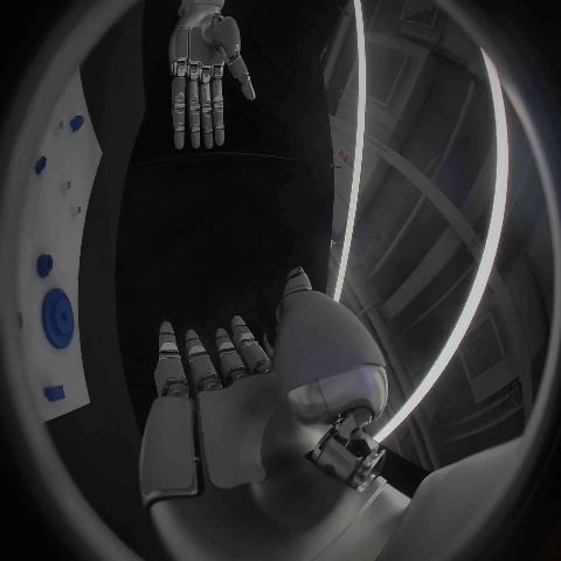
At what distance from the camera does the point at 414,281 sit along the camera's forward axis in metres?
1.469

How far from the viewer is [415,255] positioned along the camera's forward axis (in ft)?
4.993
